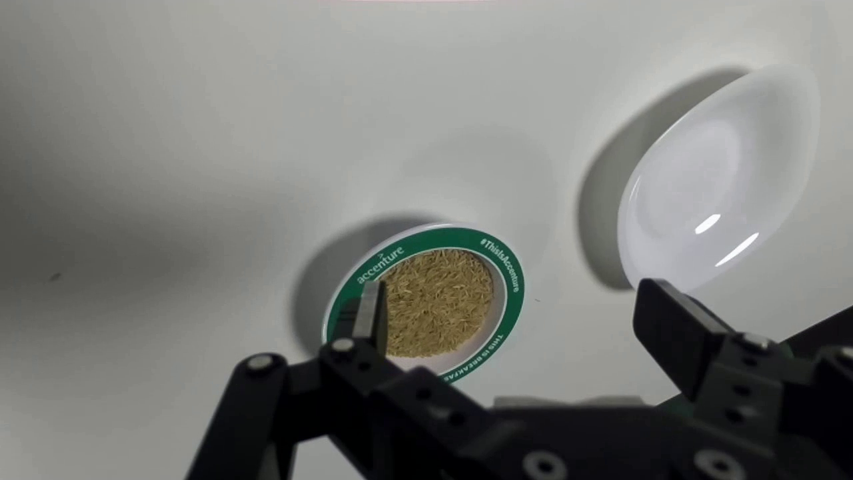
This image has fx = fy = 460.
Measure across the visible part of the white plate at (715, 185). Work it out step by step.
Real span: about 21.6 cm
Edges: (623, 267), (818, 95)
Span in the image = sqrt((818 - 623)^2 + (267 - 95)^2) = 260 px
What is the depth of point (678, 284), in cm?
46.5
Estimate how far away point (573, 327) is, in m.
0.493
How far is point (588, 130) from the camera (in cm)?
37.0
